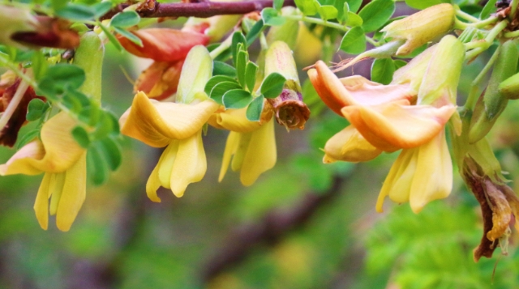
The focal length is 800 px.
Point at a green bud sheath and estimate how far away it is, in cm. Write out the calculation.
Pixel: (493, 93)
Endpoints: (473, 142), (513, 42)
Span in the image = sqrt((513 - 473)^2 + (142 - 42)^2) = 108 px
True span ≈ 1.8 cm
Depth = focal length * true span / span in the image = 800 * 1.8 / 108 = 13.3 cm
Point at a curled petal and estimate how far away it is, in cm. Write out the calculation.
Pixel: (398, 124)
Endpoints: (352, 124), (448, 120)
Span in the image = sqrt((448 - 352)^2 + (124 - 120)^2) = 96 px
True span ≈ 1.4 cm
Depth = focal length * true span / span in the image = 800 * 1.4 / 96 = 11.7 cm
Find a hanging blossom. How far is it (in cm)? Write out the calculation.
Pixel: (399, 121)
Endpoints: (396, 71), (415, 212)
Span in the image = sqrt((415 - 396)^2 + (212 - 71)^2) = 142 px
True span ≈ 2.2 cm
Depth = focal length * true span / span in the image = 800 * 2.2 / 142 = 12.4 cm
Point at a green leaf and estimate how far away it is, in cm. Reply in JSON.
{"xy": [96, 164], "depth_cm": 11.9}
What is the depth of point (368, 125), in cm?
11.7
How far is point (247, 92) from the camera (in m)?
0.140
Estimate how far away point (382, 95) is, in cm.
12.7
